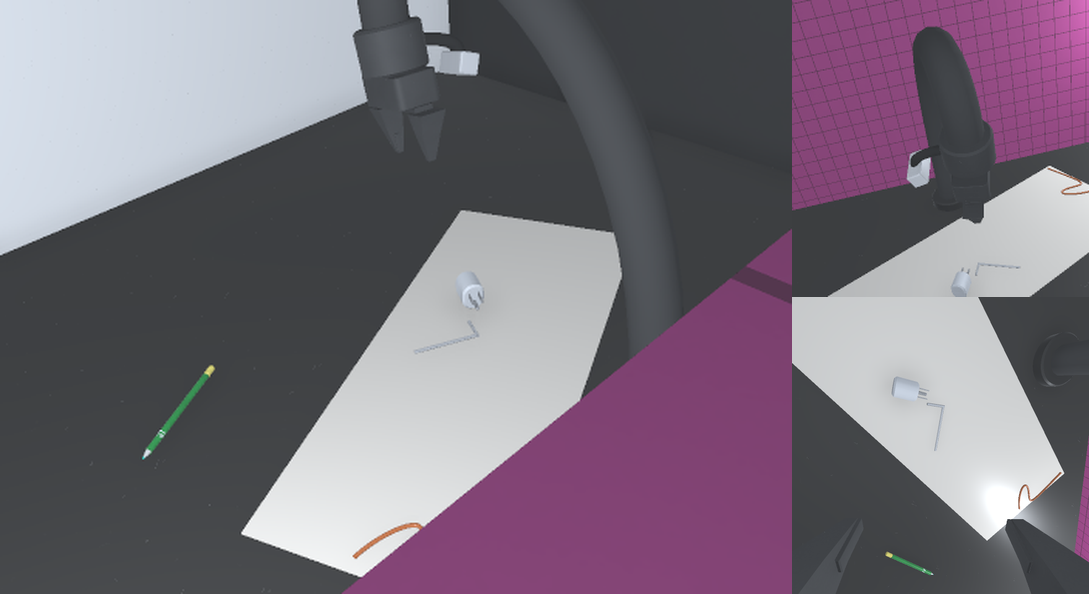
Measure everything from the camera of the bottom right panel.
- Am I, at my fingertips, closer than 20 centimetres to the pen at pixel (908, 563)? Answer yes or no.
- No
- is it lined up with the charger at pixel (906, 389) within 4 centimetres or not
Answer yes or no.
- No
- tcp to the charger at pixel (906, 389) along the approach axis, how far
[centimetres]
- 18.4 centimetres
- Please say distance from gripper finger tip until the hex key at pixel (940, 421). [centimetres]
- 23.2 centimetres
